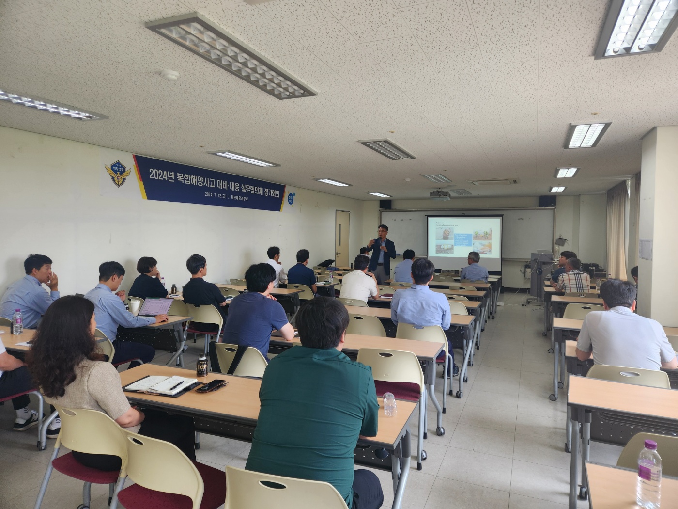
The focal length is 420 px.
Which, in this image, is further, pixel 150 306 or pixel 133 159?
pixel 133 159

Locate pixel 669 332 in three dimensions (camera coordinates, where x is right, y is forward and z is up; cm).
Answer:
(301, 381, -71)

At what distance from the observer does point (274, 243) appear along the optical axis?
30.5 ft

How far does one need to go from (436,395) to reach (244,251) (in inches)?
209

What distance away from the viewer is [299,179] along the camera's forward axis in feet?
28.2

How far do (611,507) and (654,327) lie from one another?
1786mm

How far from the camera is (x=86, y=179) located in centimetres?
533

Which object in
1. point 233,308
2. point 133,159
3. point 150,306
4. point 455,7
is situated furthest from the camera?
point 133,159

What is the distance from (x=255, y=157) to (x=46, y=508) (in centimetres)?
481

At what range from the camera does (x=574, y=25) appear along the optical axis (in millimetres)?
2227

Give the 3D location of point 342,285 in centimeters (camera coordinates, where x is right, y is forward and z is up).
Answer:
(5, 528, -39)

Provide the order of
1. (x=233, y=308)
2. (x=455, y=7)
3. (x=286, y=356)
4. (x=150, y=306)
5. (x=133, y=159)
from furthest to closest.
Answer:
(x=133, y=159), (x=150, y=306), (x=233, y=308), (x=455, y=7), (x=286, y=356)

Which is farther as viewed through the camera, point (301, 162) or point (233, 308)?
point (301, 162)

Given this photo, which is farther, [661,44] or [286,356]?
[661,44]

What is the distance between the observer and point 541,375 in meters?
4.83

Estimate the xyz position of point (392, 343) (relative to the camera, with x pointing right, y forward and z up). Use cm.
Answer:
(41, 321, -68)

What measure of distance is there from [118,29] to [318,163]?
175 inches

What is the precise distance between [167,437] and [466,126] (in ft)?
12.8

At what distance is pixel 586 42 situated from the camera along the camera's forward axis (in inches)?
95.3

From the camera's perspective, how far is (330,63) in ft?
9.04

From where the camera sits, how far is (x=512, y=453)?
3049mm

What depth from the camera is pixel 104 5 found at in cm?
206

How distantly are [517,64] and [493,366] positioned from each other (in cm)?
362
